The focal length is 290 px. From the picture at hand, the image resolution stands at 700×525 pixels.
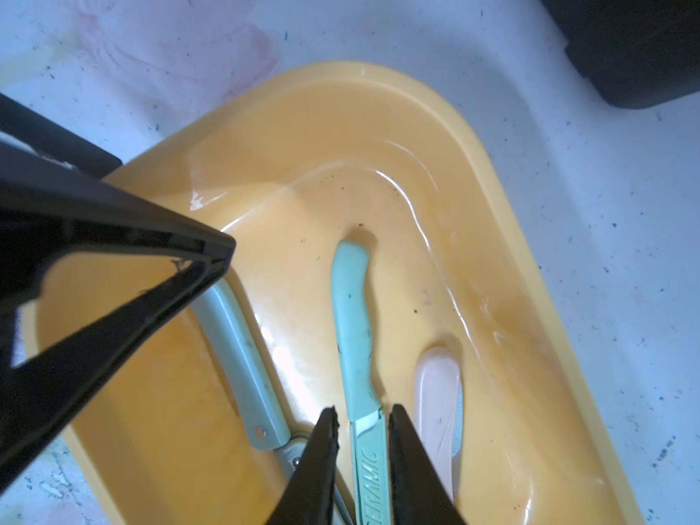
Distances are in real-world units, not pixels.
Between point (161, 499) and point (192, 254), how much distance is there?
0.10 metres

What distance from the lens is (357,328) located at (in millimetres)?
147

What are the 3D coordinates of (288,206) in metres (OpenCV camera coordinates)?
(-0.031, -0.027, 0.153)

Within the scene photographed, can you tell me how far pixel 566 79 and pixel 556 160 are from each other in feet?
0.12

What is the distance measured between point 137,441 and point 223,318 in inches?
2.15

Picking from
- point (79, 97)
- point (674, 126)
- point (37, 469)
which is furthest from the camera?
point (37, 469)

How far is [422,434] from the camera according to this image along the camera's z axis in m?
0.15

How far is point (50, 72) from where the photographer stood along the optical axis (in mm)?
159

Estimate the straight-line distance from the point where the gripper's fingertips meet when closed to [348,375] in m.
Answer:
0.06

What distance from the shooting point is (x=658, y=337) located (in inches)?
5.85

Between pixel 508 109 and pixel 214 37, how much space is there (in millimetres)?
152

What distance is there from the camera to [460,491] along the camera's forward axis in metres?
0.16

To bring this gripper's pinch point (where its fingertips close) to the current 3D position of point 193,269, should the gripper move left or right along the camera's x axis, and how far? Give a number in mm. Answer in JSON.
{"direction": "left", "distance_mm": 54}

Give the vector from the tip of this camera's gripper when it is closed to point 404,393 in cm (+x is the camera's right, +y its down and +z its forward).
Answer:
(2.6, 1.6, 6.4)

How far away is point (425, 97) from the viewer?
0.265ft

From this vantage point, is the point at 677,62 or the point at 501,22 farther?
the point at 501,22

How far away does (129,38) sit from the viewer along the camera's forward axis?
15.4 cm

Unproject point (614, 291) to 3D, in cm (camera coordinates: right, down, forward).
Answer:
(13.7, 1.4, 14.8)

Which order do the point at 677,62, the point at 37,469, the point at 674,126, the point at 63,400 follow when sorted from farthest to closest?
the point at 37,469, the point at 674,126, the point at 677,62, the point at 63,400

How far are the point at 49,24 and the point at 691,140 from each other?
0.33m

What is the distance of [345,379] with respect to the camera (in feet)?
0.50

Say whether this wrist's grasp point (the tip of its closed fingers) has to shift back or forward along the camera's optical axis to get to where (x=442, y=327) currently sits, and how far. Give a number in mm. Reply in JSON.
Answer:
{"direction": "forward", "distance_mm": 58}

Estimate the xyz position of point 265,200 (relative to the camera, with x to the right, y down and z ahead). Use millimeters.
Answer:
(-43, -30, 153)

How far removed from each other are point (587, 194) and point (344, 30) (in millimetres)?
143

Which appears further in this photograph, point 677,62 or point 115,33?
point 115,33

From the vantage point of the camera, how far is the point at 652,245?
14.4cm

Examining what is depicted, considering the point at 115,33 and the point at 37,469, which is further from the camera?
the point at 37,469
